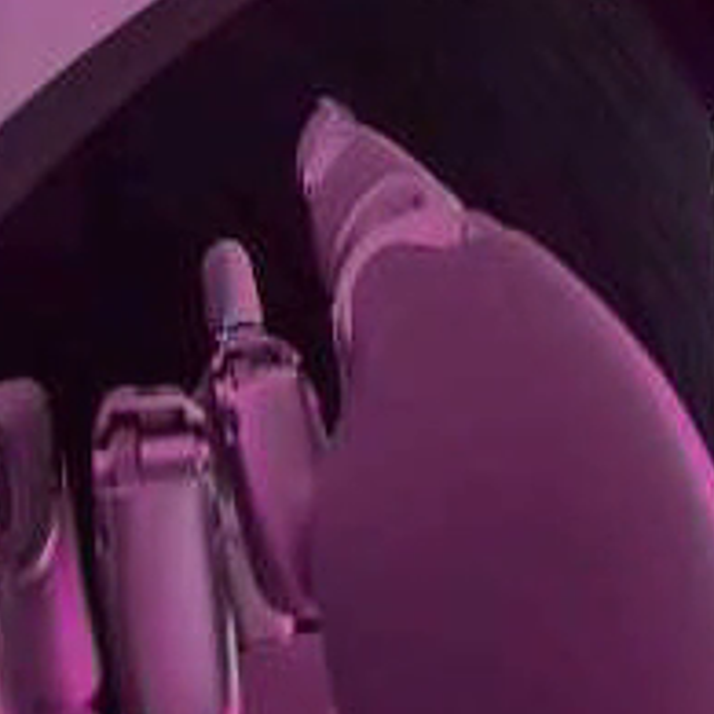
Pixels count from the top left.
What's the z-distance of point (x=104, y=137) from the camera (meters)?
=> Roughly 0.331 meters.
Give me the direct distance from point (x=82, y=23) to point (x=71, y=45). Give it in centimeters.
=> The distance is about 1.1 centimeters.
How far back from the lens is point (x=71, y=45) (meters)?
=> The depth is 0.219 meters.
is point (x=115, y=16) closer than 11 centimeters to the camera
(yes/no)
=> No.
